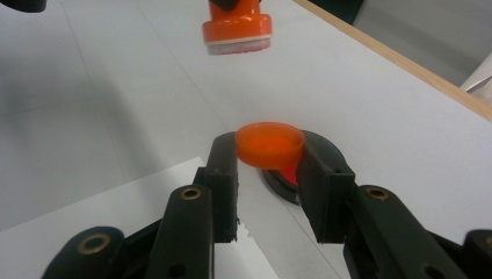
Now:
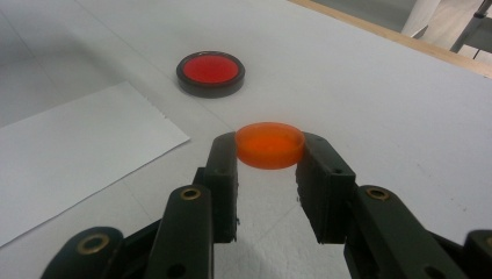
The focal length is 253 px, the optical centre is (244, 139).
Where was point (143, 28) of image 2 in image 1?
[219, 72]
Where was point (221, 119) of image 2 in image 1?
[320, 251]
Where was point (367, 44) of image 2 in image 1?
[488, 141]
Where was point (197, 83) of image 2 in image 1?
[293, 186]
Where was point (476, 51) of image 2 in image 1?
out of view
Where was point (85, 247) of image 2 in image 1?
on the gripper
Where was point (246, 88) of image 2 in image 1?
hidden
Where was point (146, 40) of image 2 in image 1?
[223, 91]
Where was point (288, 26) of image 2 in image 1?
[386, 95]
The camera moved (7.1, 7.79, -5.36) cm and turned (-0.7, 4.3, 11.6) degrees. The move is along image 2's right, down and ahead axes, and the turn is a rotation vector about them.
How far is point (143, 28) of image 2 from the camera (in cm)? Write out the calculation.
Match in image 1: (219, 72)
Lens distortion: small
Without the rotation = (219, 72) rotated by (0.7, -4.3, -11.6) degrees = (186, 76)
Disparity in y = 76 − 28 = 48 px
Pixels from centre = 76 − 139 = -63 px
Depth = (focal length × move down − pixels from centre × move ahead) / disparity = (253 × 7.79 − (-63) × (-5.36)) / 48 = (1970.87 − 337.68) / 48 = 1633.19 / 48 = 34.0 cm
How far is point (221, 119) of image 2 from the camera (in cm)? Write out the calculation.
Match in image 1: (320, 251)
Lens distortion: small
Without the rotation = (320, 251) rotated by (0.7, -4.3, -11.6) degrees = (319, 230)
Disparity in y = 230 − 119 = 111 px
Pixels from centre = 230 − 139 = 91 px
Depth = (focal length × move down − pixels from centre × move ahead) / disparity = (253 × 7.79 − 91 × (-5.36)) / 111 = (1970.87 − (-487.76)) / 111 = 2458.63 / 111 = 22.1 cm
